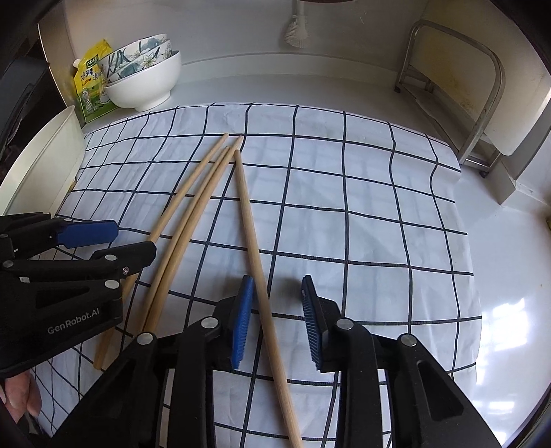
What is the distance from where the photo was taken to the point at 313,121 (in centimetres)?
18.0

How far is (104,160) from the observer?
0.656 ft

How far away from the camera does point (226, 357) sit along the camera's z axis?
0.063 m

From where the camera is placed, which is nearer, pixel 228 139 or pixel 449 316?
pixel 449 316

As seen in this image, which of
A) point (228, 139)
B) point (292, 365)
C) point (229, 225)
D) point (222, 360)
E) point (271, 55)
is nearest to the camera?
point (222, 360)

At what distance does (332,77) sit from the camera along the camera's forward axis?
0.304 m

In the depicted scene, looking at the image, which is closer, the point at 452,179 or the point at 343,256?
the point at 343,256

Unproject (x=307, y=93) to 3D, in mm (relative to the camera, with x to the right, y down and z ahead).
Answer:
(45, -190, 265)

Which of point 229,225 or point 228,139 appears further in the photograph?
point 228,139

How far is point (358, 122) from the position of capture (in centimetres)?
17.5

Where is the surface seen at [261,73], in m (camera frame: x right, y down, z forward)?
(-0.025, -0.268, 0.309)

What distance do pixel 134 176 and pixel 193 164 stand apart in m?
0.070

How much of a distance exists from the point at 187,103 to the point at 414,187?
314mm

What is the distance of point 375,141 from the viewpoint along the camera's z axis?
17.0 cm

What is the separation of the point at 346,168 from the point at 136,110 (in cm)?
34.3

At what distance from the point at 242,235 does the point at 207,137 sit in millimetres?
122

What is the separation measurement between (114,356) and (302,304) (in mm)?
139

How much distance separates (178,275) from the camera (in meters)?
0.129

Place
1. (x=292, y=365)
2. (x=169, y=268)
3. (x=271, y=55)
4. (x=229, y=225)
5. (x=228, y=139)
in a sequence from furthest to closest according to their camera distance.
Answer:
1. (x=271, y=55)
2. (x=228, y=139)
3. (x=229, y=225)
4. (x=169, y=268)
5. (x=292, y=365)

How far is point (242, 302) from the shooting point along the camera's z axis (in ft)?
0.302

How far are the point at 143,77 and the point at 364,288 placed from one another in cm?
34.8

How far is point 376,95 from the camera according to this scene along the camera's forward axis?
27.8 centimetres

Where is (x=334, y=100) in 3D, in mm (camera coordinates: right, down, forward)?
(82, -175, 256)
